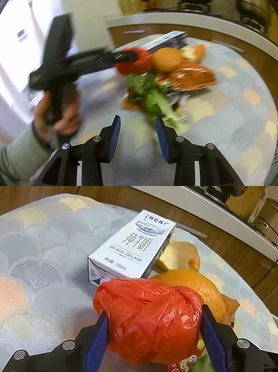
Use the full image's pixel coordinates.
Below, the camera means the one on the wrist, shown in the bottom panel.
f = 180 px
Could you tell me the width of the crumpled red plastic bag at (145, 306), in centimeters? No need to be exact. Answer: 6 cm or so.
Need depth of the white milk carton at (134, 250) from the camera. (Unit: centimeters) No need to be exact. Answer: Maybe 18 cm.
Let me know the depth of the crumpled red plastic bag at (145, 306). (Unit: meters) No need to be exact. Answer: Depth: 0.10 m.
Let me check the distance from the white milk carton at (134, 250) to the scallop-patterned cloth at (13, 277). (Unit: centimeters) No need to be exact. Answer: My estimate is 13 cm.
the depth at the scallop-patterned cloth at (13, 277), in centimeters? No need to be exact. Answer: Approximately 13 cm.
